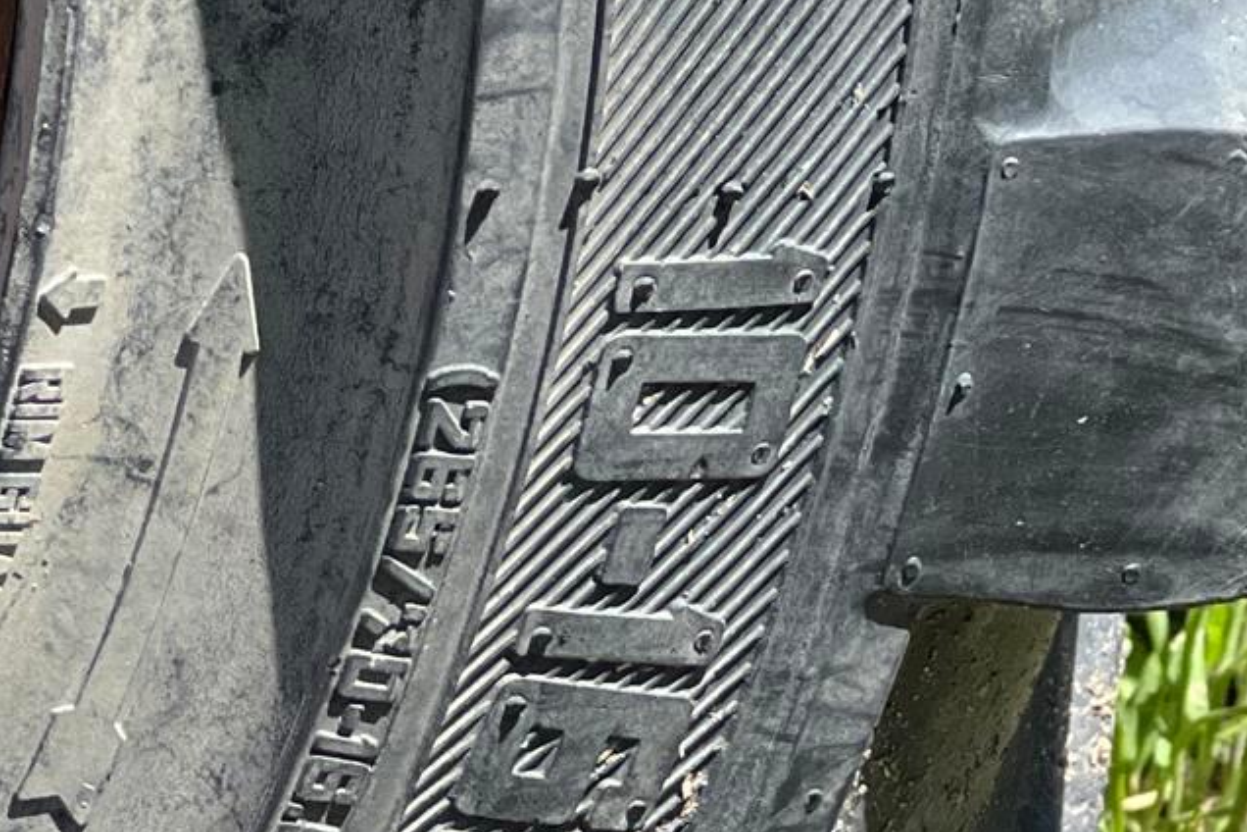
1. Depth reading at the spot at (479, 14)? Measure in cm. Roughly is fine. Leave out the unit.
60
2. The directional arrow located at (149, 554) — depth? Measure in cm. Roughly is fine. Leave out the unit.
62
3. If I drew a straight line from the spot at (859, 20) to the directional arrow located at (149, 554), how long would it be? Measure in cm. Roughly is fine. Leave out the unit.
11
4. In three-dimensional space, how far apart are the spot at (567, 285) and the spot at (369, 805)? Measure in cm. Roughly is fine. Leave out the unit.
7
